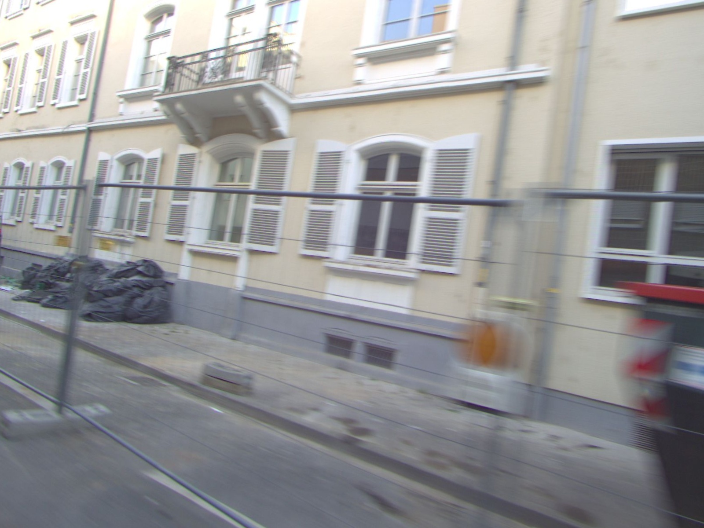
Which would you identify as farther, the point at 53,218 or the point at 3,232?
the point at 3,232

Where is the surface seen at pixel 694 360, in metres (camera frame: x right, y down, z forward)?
(1.92, 0.52, 2.32)

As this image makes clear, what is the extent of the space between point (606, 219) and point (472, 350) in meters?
2.63

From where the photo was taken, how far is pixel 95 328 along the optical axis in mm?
8596

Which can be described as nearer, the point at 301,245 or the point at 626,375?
the point at 626,375

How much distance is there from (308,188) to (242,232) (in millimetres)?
3373

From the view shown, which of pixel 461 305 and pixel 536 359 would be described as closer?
pixel 536 359

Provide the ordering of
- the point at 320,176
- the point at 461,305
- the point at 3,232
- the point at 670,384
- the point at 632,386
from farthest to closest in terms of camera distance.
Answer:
the point at 3,232, the point at 320,176, the point at 461,305, the point at 632,386, the point at 670,384

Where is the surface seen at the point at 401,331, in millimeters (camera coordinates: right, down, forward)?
(812, 1060, 7073)

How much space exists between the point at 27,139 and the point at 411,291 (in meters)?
16.0

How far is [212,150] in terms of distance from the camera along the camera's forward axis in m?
10.3

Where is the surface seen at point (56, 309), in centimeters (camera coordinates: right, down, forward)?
(-666, 101, 1015)

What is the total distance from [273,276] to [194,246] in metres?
2.37

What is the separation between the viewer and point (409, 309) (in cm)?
709

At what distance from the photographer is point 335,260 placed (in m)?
8.04

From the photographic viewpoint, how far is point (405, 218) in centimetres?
1448

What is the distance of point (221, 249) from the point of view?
375 inches

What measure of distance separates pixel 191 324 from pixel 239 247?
2017mm

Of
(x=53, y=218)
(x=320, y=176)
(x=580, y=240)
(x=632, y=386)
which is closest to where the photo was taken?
(x=632, y=386)

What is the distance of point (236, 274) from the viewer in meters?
9.41

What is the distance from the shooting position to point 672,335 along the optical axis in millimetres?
2451

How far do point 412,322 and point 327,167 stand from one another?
333 cm

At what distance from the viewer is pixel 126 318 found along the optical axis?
9.49 m
